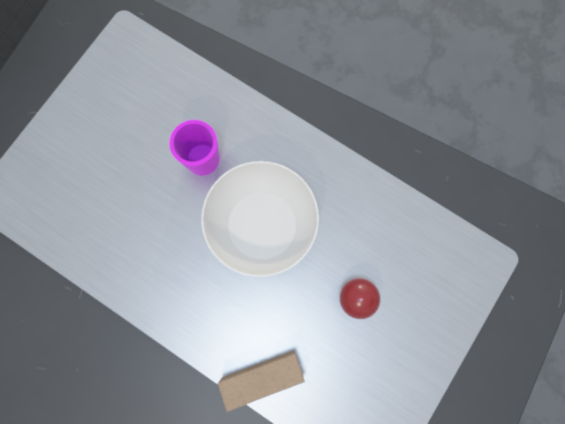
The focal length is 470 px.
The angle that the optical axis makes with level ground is 80°.
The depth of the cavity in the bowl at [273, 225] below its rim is 5.0 cm.
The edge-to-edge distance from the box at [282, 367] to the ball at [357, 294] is 6.6 cm.
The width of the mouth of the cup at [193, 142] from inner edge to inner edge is 4.1 cm.
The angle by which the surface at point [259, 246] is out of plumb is 90°.
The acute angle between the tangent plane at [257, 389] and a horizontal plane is 0°.
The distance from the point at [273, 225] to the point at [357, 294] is 12.0 cm.
